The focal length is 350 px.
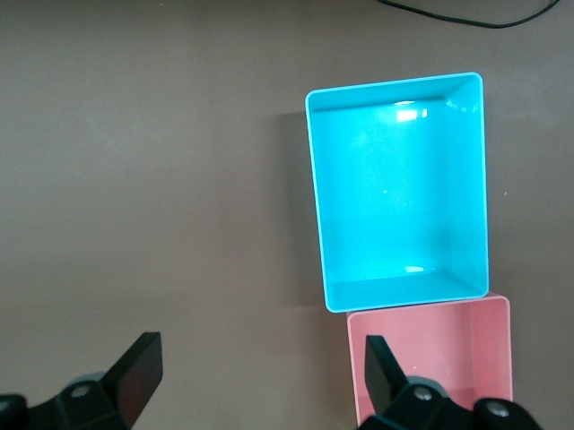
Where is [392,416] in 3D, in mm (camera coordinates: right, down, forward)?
(28, 54, 94)

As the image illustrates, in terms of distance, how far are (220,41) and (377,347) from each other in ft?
1.833

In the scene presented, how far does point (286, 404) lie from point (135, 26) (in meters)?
0.710

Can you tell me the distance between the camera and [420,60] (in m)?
0.556

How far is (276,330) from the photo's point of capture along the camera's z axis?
0.625m

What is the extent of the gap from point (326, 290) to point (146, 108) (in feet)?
1.367

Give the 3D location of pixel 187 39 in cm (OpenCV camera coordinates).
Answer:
(-16.4, -28.6, 55.8)

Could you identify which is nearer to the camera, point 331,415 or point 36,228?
point 36,228

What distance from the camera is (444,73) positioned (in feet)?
1.832

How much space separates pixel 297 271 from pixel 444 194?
0.284 m

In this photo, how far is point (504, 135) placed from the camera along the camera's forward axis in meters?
0.570

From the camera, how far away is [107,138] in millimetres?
582

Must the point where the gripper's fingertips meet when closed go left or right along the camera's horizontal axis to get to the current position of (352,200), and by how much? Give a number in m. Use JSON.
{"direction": "right", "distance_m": 0.118}

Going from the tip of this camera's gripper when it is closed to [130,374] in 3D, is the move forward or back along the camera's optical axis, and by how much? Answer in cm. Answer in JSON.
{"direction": "back", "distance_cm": 4.4}

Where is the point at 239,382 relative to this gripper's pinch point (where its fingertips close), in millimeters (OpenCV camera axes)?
(-82, 248, 477)

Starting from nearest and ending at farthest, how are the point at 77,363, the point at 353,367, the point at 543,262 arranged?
the point at 353,367 < the point at 543,262 < the point at 77,363

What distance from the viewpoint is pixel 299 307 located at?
2.029 feet

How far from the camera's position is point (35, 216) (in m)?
0.602

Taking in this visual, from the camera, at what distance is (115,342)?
0.633 metres

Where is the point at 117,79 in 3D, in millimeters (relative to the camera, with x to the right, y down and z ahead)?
(-284, -227, 568)

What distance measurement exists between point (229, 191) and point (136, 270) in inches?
8.66

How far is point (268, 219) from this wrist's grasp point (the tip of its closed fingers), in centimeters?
43.7

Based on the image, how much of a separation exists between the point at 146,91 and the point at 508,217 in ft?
2.115

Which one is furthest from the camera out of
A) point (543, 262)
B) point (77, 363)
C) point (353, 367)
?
point (77, 363)

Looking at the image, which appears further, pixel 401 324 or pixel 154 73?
pixel 401 324

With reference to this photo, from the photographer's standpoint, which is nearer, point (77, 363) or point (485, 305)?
point (485, 305)

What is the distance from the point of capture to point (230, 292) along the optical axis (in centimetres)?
61.6
